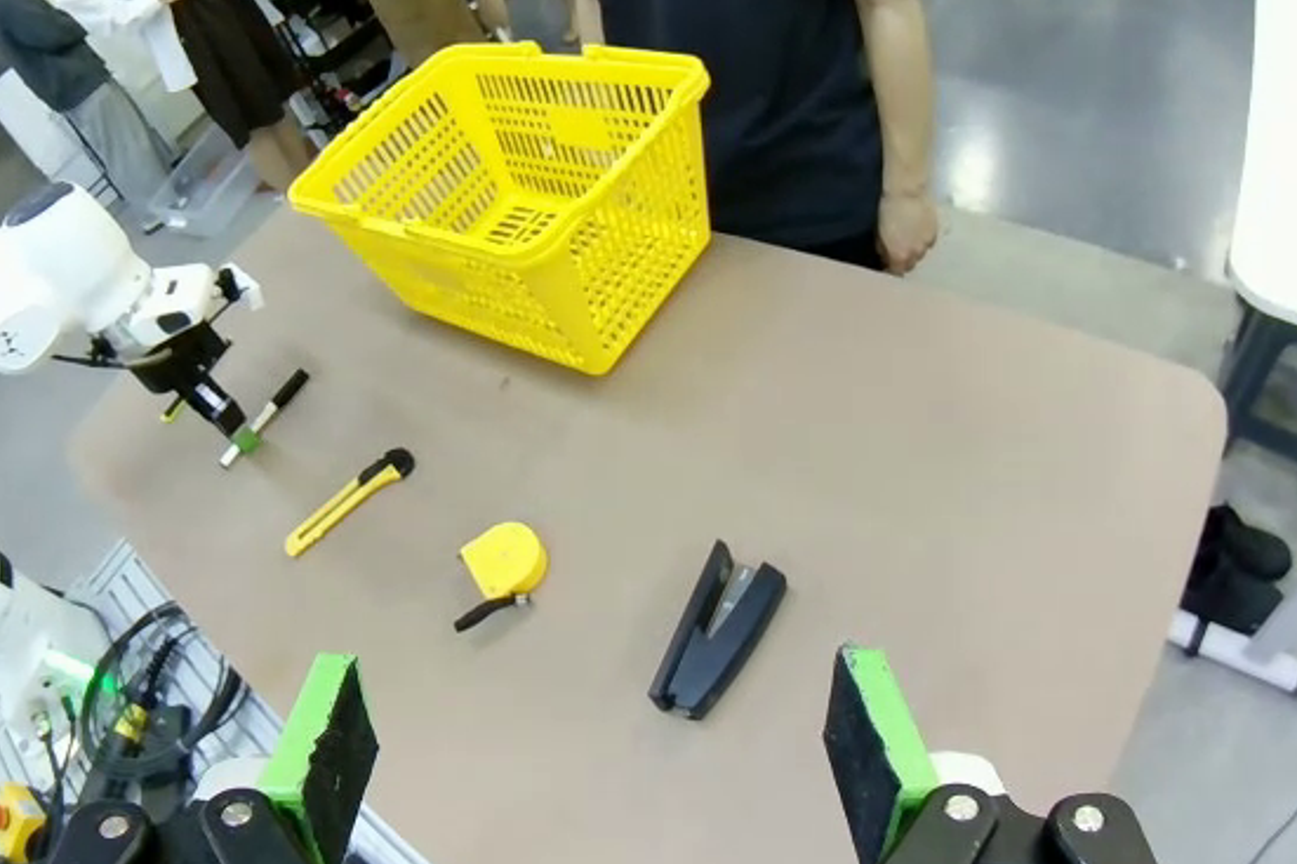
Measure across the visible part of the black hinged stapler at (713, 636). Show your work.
Real size: about 5.0 cm
Edges: (681, 621), (749, 653)
Size in the image = sqrt((749 - 681)^2 + (653 - 621)^2) = 75 px
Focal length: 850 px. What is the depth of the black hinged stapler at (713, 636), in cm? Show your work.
Distance from the camera = focal length * real size / size in the image = 850 * 5.0 / 75 = 56.7 cm
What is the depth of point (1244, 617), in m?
1.112
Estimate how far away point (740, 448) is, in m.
0.654
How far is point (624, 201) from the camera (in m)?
0.642
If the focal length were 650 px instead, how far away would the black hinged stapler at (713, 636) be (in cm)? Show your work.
Distance from the camera = focal length * real size / size in the image = 650 * 5.0 / 75 = 43.3 cm
